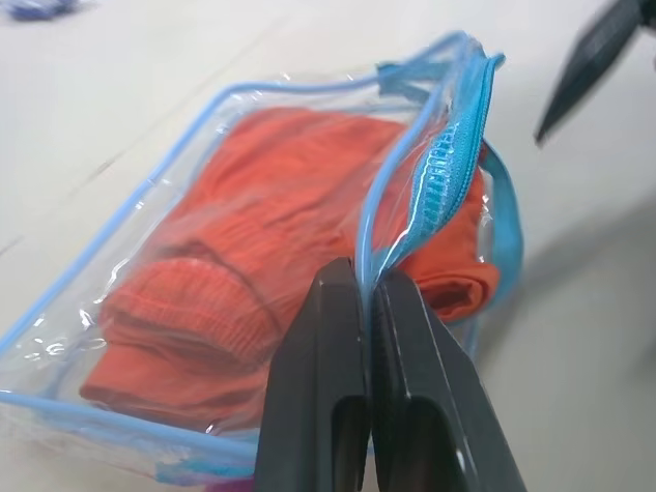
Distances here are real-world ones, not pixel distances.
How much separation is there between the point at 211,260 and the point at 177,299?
1.8 centimetres

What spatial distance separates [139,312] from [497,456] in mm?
119

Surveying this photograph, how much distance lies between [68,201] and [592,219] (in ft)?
1.06

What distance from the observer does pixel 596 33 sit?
16.8 centimetres

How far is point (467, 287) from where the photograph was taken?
144mm

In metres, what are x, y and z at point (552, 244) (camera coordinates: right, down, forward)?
(0.109, -0.001, 0.197)

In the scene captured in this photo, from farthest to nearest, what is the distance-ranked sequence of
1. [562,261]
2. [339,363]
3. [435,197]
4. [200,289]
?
[562,261] > [200,289] > [435,197] > [339,363]

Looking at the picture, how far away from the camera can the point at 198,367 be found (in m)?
0.13

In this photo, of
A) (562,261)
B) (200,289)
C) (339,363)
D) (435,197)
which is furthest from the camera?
(562,261)

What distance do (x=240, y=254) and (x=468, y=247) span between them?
0.09 meters

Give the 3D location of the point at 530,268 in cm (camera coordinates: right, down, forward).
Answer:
(9.5, 1.1, 19.0)

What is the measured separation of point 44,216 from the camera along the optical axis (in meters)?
0.28

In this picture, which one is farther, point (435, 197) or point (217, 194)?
point (217, 194)

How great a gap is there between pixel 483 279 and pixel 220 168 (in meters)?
0.12

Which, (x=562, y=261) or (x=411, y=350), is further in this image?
(x=562, y=261)

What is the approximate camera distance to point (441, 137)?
0.11 meters

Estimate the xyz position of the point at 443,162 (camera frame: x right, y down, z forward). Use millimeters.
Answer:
(29, -21, 102)

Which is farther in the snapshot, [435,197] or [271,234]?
[271,234]

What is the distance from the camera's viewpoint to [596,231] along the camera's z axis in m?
0.20

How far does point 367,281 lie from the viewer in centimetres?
8.2

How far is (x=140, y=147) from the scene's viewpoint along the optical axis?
12.40 inches

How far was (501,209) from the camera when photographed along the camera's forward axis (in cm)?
19.3

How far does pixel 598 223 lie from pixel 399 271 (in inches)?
6.71
